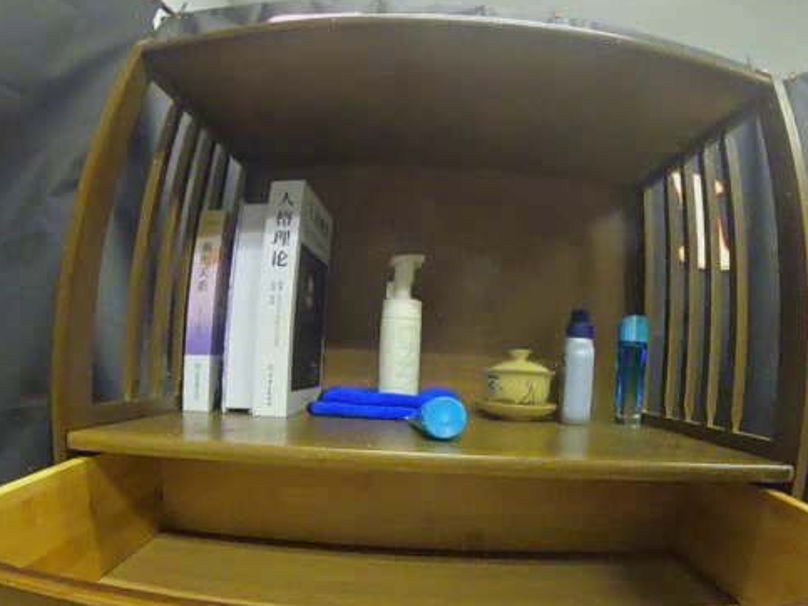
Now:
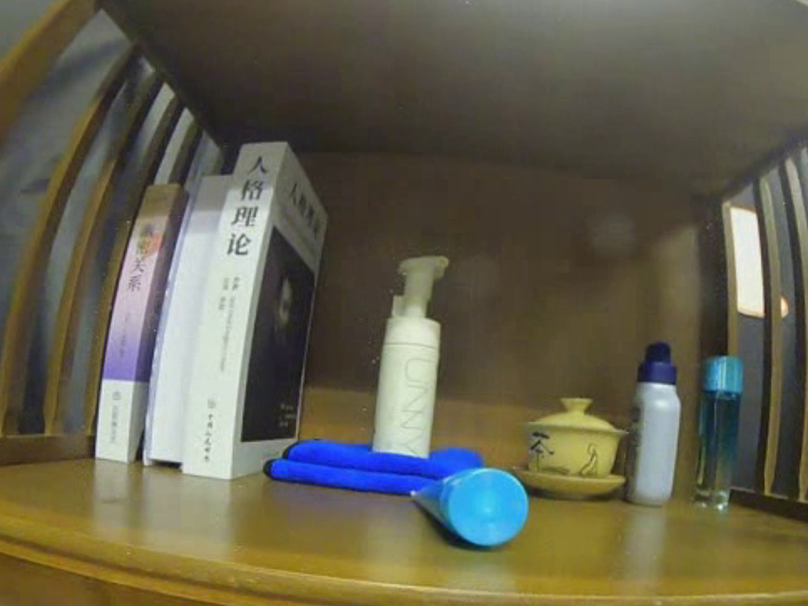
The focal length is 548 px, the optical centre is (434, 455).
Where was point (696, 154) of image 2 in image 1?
[617, 159]
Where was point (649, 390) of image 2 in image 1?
[573, 343]
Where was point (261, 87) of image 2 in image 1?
[274, 126]
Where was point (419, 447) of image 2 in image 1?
[410, 388]
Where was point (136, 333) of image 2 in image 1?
[208, 322]
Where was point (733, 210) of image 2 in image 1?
[650, 197]
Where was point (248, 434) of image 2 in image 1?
[295, 386]
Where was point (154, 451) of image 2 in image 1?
[230, 402]
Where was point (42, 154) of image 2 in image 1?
[61, 156]
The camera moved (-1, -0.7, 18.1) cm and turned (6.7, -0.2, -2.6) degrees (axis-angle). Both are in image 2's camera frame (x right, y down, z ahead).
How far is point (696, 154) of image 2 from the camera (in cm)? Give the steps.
In image 1: (617, 159)
Lens distortion: too large to triangulate
Estimated depth ≈ 38.7 cm
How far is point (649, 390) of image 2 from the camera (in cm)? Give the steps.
In image 1: (573, 343)
Lens distortion: too large to triangulate
Estimated depth ≈ 38.6 cm
